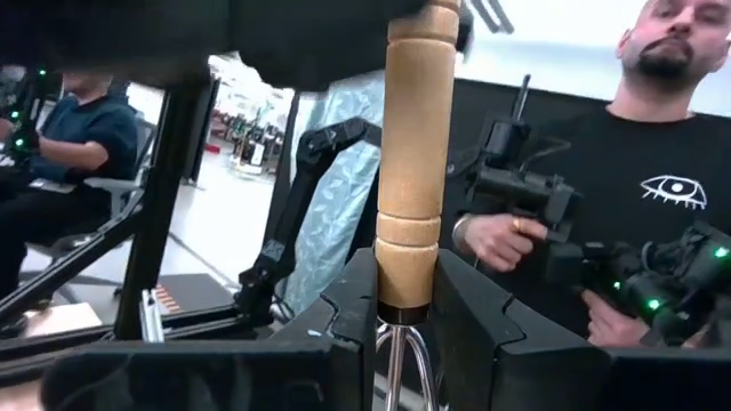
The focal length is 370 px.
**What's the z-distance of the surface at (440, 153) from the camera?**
The camera is 0.093 metres from the surface at (440, 153).

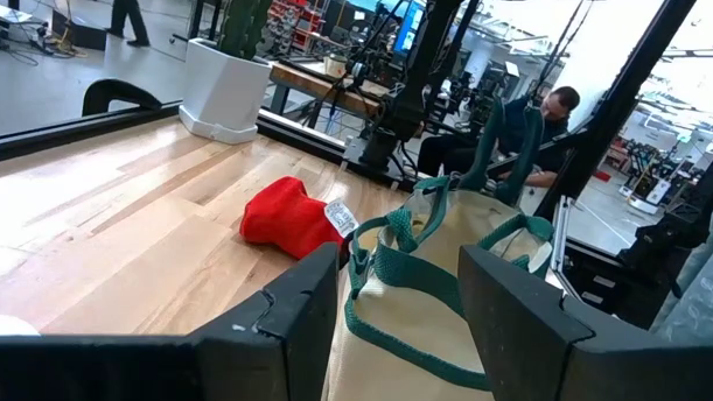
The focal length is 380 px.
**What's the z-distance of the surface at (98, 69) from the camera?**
The camera is 3.284 metres from the surface at (98, 69).

